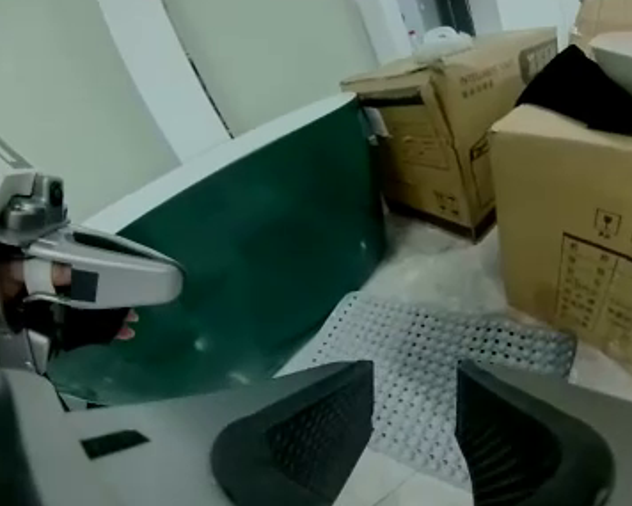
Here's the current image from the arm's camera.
Question: In this picture, how far from the camera is the mat near 430,359? Roughly is fine. Answer in a sentence.
Answer: The mat near 430,359 sits 22 in from the camera.

Question: The spot at 398,146 — depth? Roughly is fine. Answer in a sentence.
Answer: Seen from the camera, the spot at 398,146 lies at a depth of 29 in.

Question: In terms of distance from the camera, does the spot at 370,302 exceed the spot at 588,419?
Answer: yes

